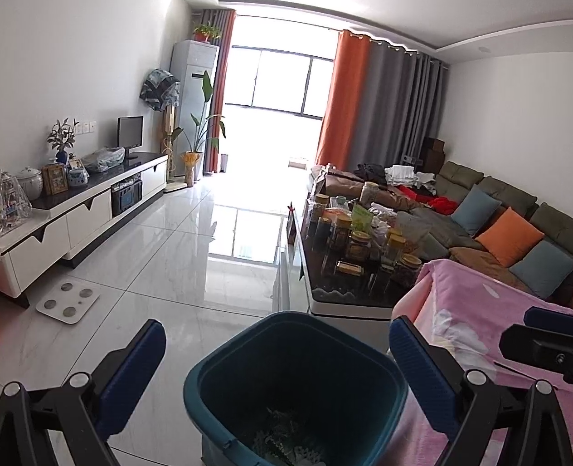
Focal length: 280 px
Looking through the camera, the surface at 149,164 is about two hundred twenty-three centimetres away.
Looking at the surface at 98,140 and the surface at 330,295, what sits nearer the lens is the surface at 330,295.
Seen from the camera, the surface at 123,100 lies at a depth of two hundred six centimetres.
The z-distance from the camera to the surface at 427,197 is two hundred fifty-six centimetres.
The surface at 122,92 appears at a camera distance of two hundred centimetres.
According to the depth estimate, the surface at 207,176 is three hundred sixty-five centimetres from the camera.
